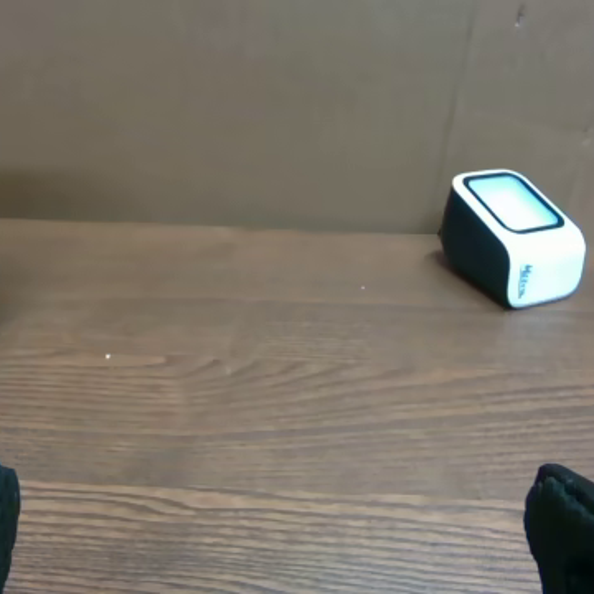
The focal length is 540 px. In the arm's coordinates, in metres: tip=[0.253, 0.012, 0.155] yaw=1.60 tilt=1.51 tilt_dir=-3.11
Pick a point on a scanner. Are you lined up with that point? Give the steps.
Scanner: at (513, 240)
Spot straight below the gripper: below the image
Offset right in the image ≈ 0.213 m
Offset up in the image ≈ 0.354 m
Image right, in the arm's axes = (cos(yaw), sin(yaw)) = (cos(1.60), sin(1.60)) = (-0.029, 1.000)
Image up, in the arm's axes = (-sin(yaw), cos(yaw)) = (-1.000, -0.029)
Move = offset right × image right + offset up × image up = 0.213 × (-0.029, 1.000) + 0.354 × (-1.000, -0.029) = (-0.360, 0.203) m
Target = tip + move = (0.253, 0.012) + (-0.360, 0.203) = (-0.107, 0.215) m
Length of the move = √((-0.360)² + 0.203²) = 0.413 m
Lined up (within 0.02 m)? 0.413 ≥ 0.02, so no
